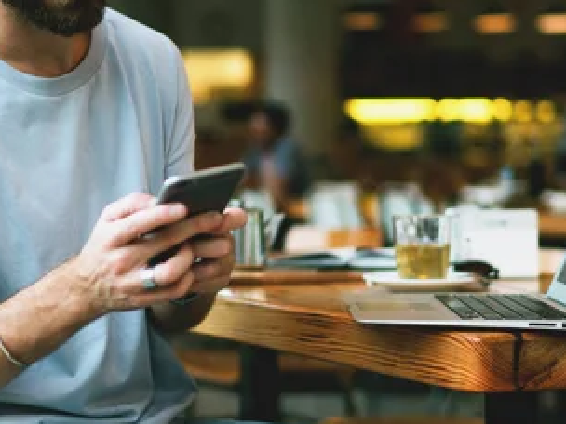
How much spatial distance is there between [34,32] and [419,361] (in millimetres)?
607

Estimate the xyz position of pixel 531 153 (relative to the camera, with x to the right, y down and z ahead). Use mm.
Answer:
(3180, -754, 17490)

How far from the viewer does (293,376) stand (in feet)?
12.1

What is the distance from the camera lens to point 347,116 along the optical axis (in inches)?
789

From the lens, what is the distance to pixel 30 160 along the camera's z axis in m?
1.59

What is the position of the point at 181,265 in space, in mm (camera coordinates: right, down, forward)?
(-103, 54, 1376)

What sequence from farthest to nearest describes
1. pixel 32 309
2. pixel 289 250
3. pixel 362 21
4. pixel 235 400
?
pixel 362 21, pixel 235 400, pixel 289 250, pixel 32 309

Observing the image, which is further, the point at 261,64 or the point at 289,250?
the point at 261,64

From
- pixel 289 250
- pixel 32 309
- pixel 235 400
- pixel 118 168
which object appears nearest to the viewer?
pixel 32 309

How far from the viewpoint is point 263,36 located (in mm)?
20379

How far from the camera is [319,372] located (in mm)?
3659

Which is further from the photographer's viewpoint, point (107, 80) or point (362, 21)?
point (362, 21)

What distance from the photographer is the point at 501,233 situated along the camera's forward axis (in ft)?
7.85

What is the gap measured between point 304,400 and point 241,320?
4.03m

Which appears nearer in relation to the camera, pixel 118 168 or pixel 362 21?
pixel 118 168

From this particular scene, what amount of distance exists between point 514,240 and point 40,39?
1.05 metres

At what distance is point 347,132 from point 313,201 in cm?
1225

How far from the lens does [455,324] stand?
150 centimetres

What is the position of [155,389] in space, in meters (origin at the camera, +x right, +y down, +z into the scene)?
(-0.16, 0.22, 1.71)

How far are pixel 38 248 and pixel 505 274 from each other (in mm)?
1055

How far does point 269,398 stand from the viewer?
2604 millimetres

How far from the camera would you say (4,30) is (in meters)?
1.63

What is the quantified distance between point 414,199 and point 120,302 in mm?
4631
